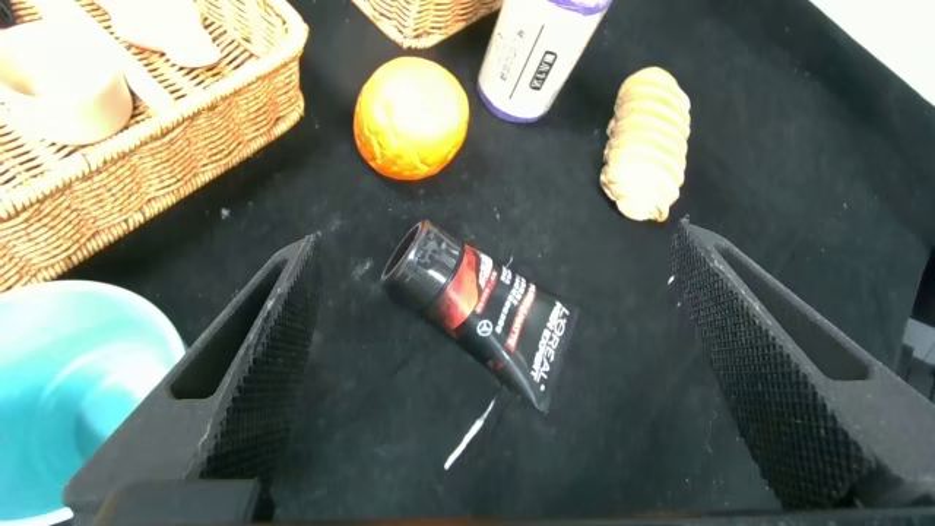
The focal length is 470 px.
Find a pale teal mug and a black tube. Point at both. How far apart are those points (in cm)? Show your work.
Pale teal mug: at (92, 345), depth ≈ 20.6 cm
Black tube: at (507, 322), depth ≈ 28.0 cm
Gap across the image ≈ 19.0 cm
Depth gap = 28.0 - 20.6 = 7.4 cm
Straight-line distance = √(gap across the image² + depth gap²) = √(19.0² + 7.4²) = 20.4 cm
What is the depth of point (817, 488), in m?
0.076
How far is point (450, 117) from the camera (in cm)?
28.7
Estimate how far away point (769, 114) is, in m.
0.482
